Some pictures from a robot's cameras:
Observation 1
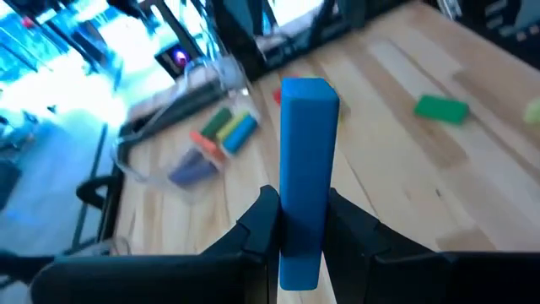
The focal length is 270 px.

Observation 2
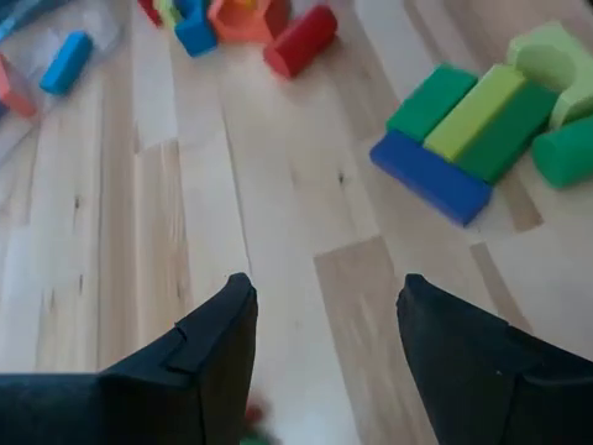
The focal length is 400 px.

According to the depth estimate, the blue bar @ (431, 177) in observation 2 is 9.5in from the camera.
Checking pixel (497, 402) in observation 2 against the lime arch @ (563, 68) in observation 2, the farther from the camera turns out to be the lime arch @ (563, 68) in observation 2.
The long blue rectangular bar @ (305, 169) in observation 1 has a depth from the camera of 3.1in.
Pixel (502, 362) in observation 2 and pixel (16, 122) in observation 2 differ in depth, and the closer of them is pixel (502, 362) in observation 2.
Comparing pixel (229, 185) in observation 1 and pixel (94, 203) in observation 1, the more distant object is pixel (94, 203) in observation 1.
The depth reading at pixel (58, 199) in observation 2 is 13.9in.
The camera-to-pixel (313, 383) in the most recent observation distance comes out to 8.9in.
